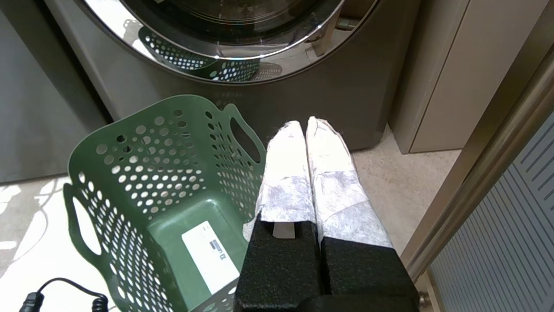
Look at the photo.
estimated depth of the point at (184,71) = 0.638 m
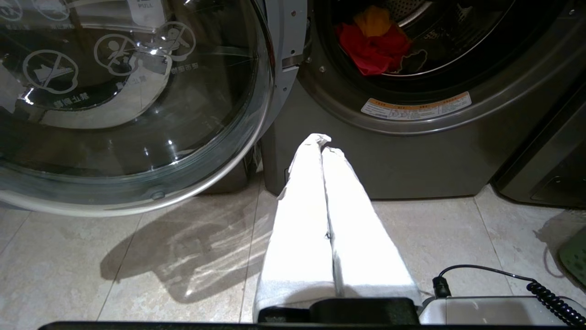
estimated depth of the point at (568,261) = 0.711 m
